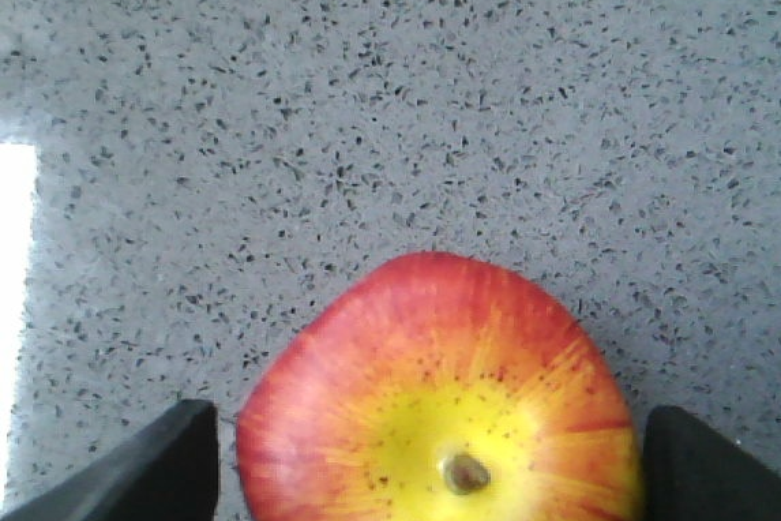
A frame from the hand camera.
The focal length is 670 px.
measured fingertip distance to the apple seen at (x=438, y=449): 2 cm.
